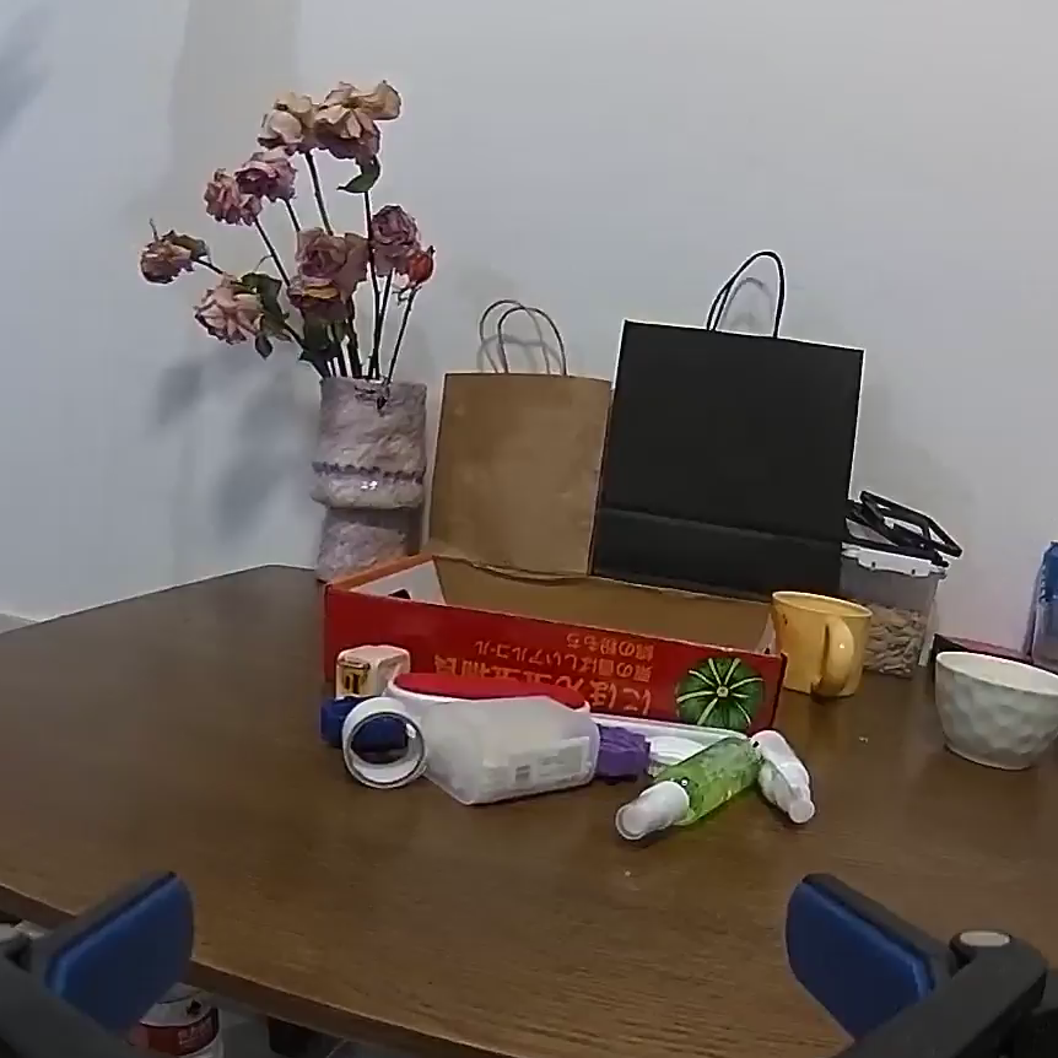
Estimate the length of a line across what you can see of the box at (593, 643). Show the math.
Physical size ≈ 32.8 cm
Opposite edges: (324, 612), (781, 666)
Apparent size = √((781 - 324)² + (666 - 612)²) = 460 px
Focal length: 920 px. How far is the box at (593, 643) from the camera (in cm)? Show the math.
Distance = focal length × physical size / apparent size = 920 × 32.8 / 460 = 65.6 cm
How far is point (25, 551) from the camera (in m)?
1.36
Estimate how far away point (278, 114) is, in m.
0.84
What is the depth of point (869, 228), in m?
0.89
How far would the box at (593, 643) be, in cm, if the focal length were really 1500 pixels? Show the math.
Distance = focal length × physical size / apparent size = 1500 × 32.8 / 460 = 107.0 cm
